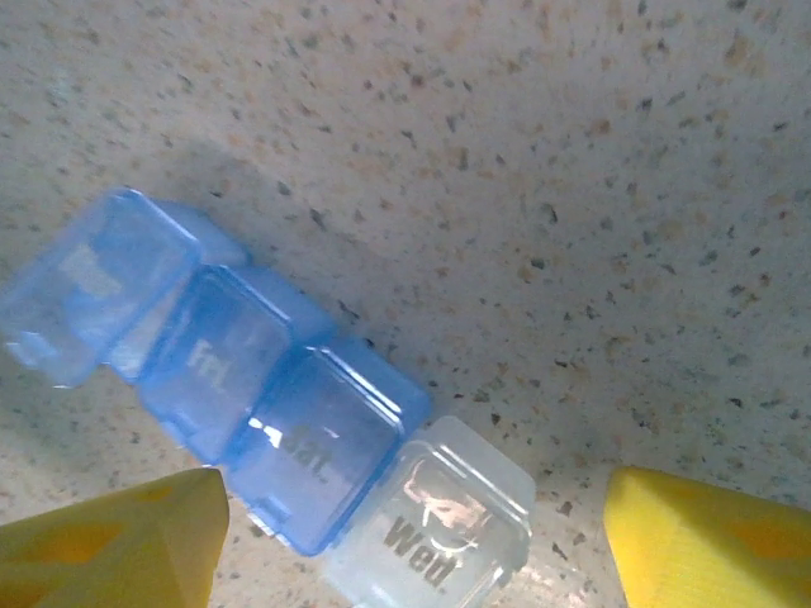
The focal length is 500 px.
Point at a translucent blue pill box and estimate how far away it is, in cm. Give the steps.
Location: (327, 427)
Endpoints: (261, 396), (374, 482)
Size in pixels = sqrt((374 - 261)**2 + (482 - 396)**2) = 142 px
True size ~ 2.9 cm
Depth = focal length * true size / size in pixels = 500 * 2.9 / 142 = 10.2 cm
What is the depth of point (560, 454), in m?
0.11
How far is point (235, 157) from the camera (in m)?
0.13
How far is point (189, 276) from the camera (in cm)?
10.5
